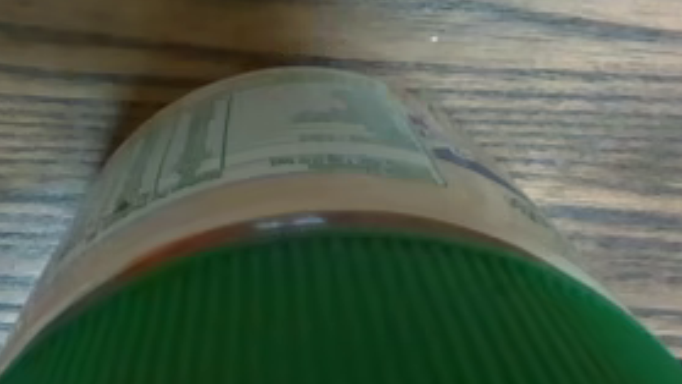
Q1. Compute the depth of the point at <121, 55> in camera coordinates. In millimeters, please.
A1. 111 mm

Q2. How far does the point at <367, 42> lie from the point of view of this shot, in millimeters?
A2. 115 mm

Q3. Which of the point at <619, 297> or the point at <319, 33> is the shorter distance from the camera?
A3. The point at <319, 33>

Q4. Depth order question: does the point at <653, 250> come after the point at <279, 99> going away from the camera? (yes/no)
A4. Yes

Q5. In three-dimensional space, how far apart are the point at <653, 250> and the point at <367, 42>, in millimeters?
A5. 57 mm

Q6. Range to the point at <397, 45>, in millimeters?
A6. 116 mm

